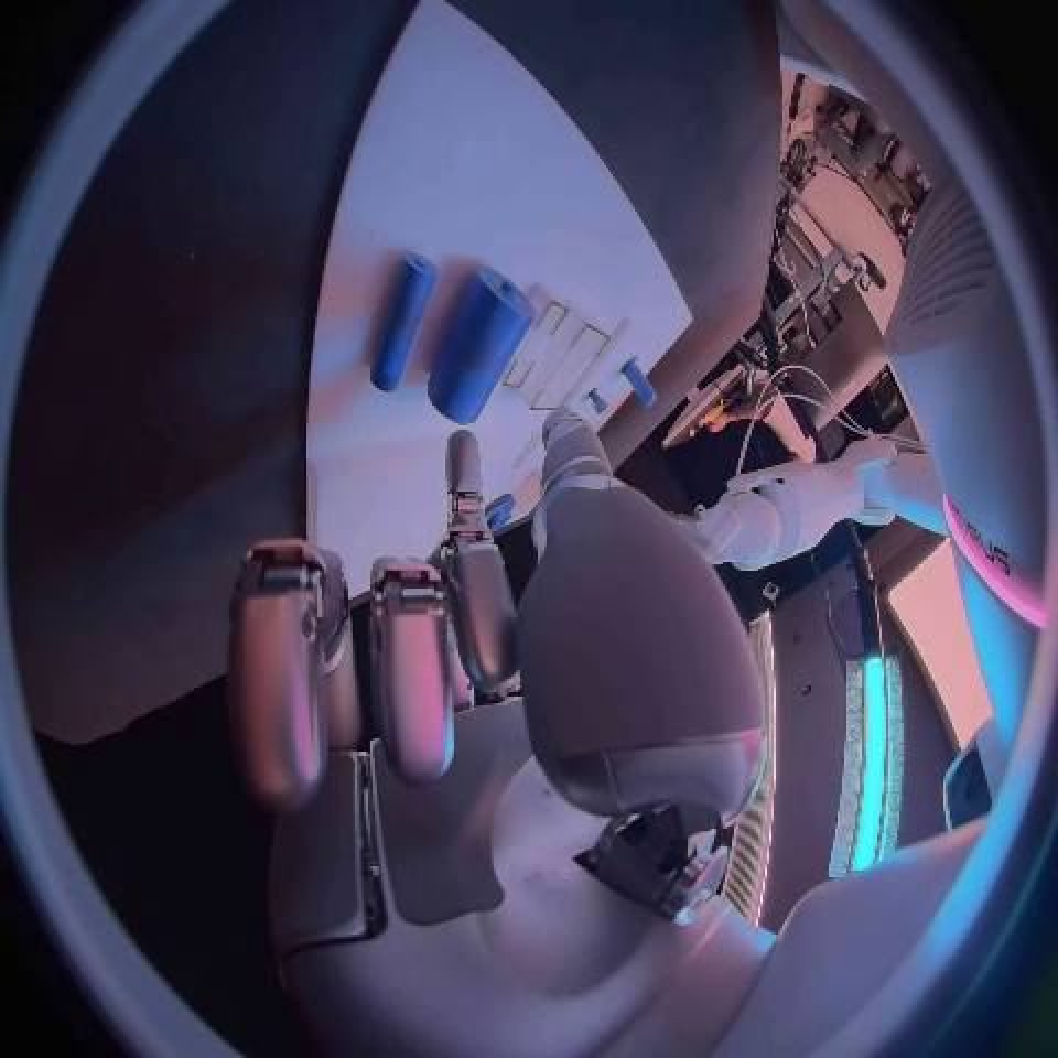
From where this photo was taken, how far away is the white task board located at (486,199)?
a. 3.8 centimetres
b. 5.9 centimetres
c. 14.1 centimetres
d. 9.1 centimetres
d. 9.1 centimetres
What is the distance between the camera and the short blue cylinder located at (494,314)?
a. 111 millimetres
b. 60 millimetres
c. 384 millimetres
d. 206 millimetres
a. 111 millimetres
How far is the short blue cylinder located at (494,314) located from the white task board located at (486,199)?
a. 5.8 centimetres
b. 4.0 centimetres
b. 4.0 centimetres
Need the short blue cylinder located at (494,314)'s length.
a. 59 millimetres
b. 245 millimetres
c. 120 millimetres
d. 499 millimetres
a. 59 millimetres
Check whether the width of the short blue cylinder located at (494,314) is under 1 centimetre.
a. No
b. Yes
a. No
